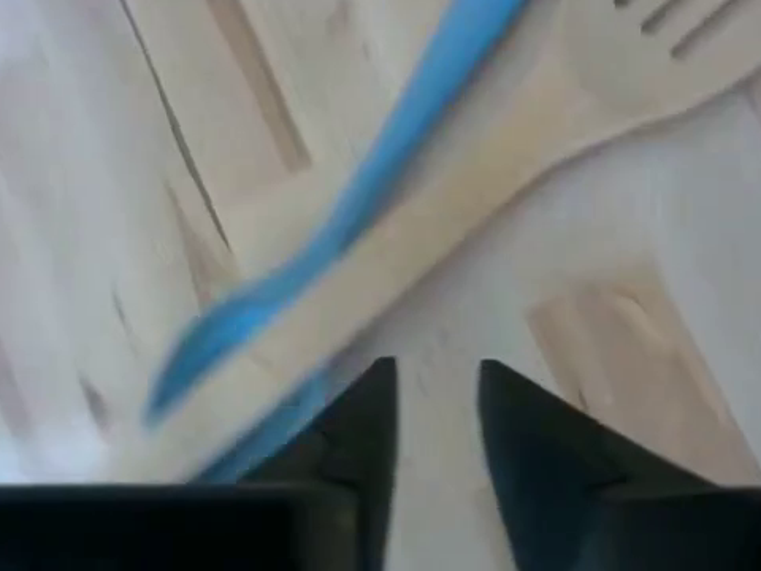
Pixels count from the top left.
Given the gripper's current pointing direction, how far ahead of the fingertips is the wooden spatula at pixel (636, 56)?
a: 3 in
b: 2 in
a
In the end effector's frame, what's the up/down move from the current aim to the wooden spatula at pixel (636, 56)?
a: up: 3 in
b: down: 3 in
a
